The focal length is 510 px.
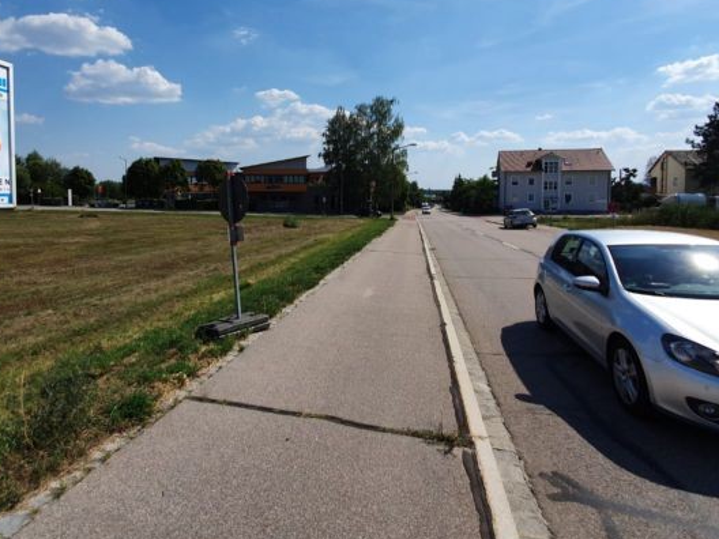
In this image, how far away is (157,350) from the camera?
6041 mm

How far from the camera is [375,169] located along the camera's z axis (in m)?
69.5

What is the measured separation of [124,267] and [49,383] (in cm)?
1238

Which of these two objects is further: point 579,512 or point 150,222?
point 150,222

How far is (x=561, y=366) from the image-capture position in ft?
20.2

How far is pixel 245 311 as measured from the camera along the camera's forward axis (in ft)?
26.4

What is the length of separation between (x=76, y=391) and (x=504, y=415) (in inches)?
140

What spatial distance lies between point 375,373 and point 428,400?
2.81ft

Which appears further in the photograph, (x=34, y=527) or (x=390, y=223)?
(x=390, y=223)

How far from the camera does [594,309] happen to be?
5.59m

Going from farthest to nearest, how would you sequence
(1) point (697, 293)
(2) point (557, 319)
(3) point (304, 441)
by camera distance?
(2) point (557, 319) → (1) point (697, 293) → (3) point (304, 441)

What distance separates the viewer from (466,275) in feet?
46.7

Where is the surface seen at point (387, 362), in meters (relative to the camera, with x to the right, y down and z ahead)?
(0.30, 1.05, 6.03)

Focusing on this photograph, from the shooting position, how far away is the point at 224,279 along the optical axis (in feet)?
42.1

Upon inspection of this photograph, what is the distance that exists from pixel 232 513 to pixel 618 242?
5.11 meters

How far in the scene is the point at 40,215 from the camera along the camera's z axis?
49696mm

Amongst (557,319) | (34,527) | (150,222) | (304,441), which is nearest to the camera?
(34,527)

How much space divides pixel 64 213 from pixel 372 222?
125 feet

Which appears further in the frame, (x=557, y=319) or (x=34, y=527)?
(x=557, y=319)

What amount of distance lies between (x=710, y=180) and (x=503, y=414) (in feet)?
277

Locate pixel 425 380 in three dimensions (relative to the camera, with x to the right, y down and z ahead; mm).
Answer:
(667, 1128, 5497)

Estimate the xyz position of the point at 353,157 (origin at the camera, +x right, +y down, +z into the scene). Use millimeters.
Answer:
(-1010, -15999, 70417)

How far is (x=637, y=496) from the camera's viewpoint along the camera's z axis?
348cm
